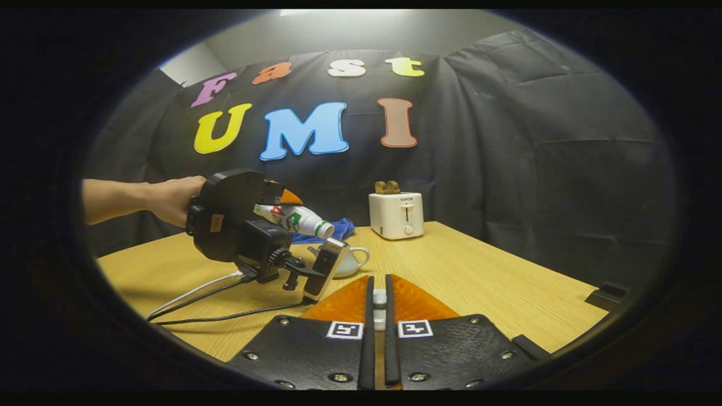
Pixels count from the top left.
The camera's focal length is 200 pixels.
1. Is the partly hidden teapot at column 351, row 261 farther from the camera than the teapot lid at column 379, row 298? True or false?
true
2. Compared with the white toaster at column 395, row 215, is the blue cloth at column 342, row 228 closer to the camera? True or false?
false
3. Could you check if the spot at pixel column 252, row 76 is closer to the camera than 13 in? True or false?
false
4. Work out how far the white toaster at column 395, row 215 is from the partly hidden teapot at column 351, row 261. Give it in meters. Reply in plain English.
The white toaster at column 395, row 215 and the partly hidden teapot at column 351, row 261 are 0.25 m apart.
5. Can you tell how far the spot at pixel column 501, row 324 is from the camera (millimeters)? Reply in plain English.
The estimated depth of the spot at pixel column 501, row 324 from the camera is 137 mm.
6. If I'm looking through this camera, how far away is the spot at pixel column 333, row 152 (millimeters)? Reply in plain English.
The distance from the camera to the spot at pixel column 333, row 152 is 748 mm.
